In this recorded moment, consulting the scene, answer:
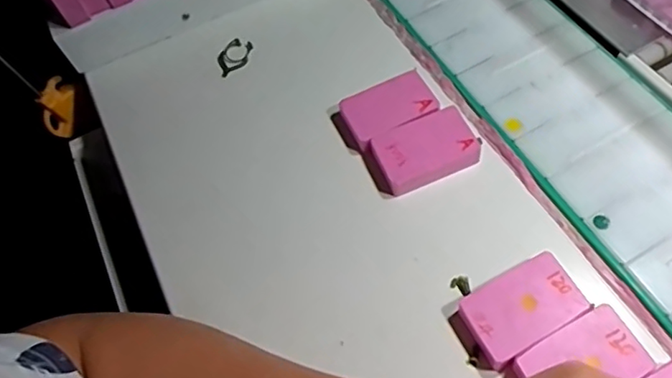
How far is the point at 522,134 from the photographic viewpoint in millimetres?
414

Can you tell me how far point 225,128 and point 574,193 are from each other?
1.191 feet

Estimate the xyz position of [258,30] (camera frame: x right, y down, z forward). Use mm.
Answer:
(-74, -152, 549)

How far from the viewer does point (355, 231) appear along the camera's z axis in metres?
0.67

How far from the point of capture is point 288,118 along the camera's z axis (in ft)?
1.98

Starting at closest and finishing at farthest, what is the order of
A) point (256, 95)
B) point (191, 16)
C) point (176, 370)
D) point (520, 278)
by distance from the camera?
point (176, 370) < point (520, 278) < point (191, 16) < point (256, 95)

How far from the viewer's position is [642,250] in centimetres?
35.6

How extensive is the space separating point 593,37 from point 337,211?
333 millimetres

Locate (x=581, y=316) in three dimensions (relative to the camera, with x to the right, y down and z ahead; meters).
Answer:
(0.145, 0.075, 0.332)

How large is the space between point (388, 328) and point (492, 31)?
14.38 inches

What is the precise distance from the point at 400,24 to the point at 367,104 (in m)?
0.10

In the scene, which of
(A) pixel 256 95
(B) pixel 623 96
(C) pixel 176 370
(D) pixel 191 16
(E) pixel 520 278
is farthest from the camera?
(A) pixel 256 95

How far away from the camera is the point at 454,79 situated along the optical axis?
45.2 centimetres

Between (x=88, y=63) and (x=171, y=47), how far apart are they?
2.75 inches

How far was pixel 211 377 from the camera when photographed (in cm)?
29.5

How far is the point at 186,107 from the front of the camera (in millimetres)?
578

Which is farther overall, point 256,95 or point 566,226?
point 256,95

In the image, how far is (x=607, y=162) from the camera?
0.39m

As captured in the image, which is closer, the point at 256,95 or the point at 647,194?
the point at 647,194

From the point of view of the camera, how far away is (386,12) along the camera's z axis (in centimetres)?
50.4

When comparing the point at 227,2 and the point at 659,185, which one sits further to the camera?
the point at 227,2

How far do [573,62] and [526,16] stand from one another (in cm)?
6.2

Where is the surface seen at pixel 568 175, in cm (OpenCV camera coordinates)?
(16.3, -0.9, 39.0)
